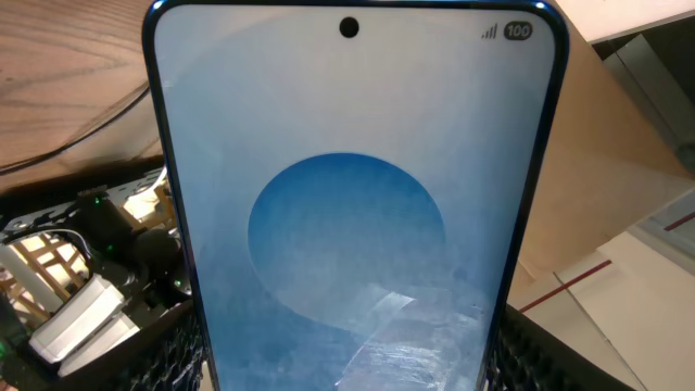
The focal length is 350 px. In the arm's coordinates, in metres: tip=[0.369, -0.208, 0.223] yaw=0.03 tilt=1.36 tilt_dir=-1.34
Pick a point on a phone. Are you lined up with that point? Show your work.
Phone: at (355, 112)
Where the gripper would land if lowered straight down: (346, 320)
Gap right in the image ≈ 0.038 m
Gap up in the image ≈ 0.019 m
Image right, in the arm's axes = (cos(yaw), sin(yaw)) = (cos(0.03), sin(0.03)) = (1.000, 0.030)
Image up, in the arm's axes = (-sin(yaw), cos(yaw)) = (-0.030, 1.000)
Move = gap right × image right + gap up × image up = 0.038 × (1.000, 0.030) + 0.019 × (-0.030, 1.000) = (0.037, 0.020) m
New position = tip + move = (0.369, -0.208) + (0.037, 0.020) = (0.406, -0.188) m
Distance to move = √(0.037² + 0.020²) = 0.042 m
Lined up (within 0.02 m)? 0.042 ≥ 0.02, so no
